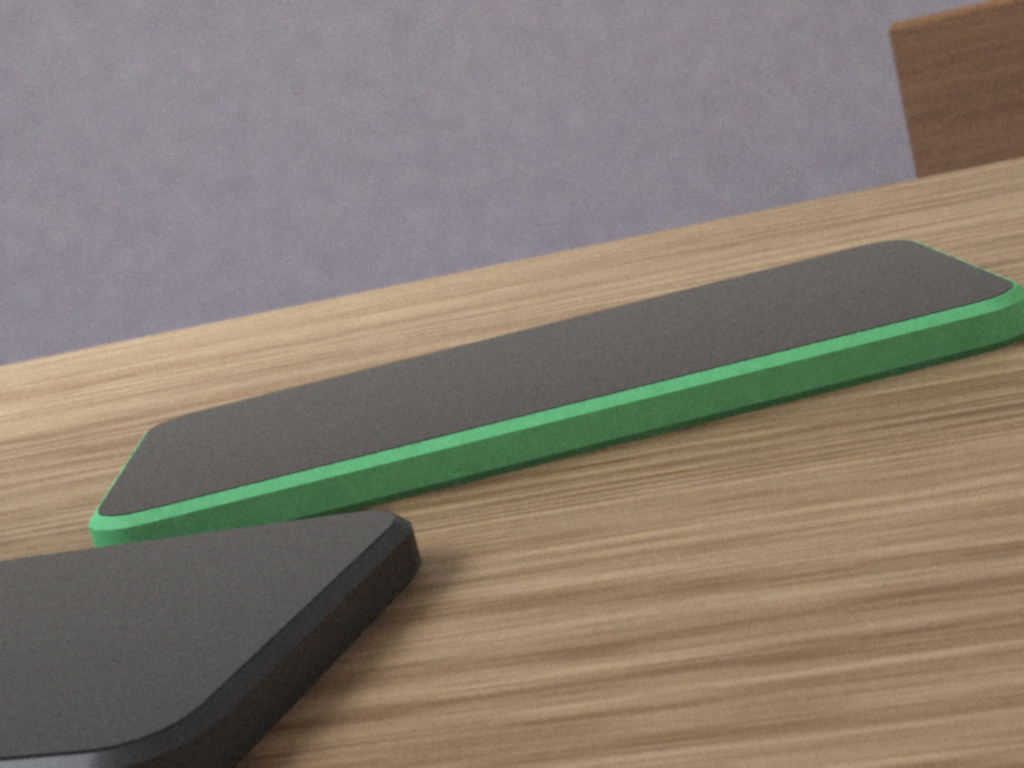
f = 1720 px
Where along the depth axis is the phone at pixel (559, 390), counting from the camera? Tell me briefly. 27.6 cm, roughly.
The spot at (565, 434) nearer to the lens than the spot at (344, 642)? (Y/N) N.
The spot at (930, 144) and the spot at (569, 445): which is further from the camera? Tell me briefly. The spot at (930, 144), by depth.
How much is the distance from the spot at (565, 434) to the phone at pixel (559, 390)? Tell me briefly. My estimate is 1.3 cm.
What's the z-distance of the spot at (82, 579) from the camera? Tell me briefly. It's roughly 23.4 cm from the lens.
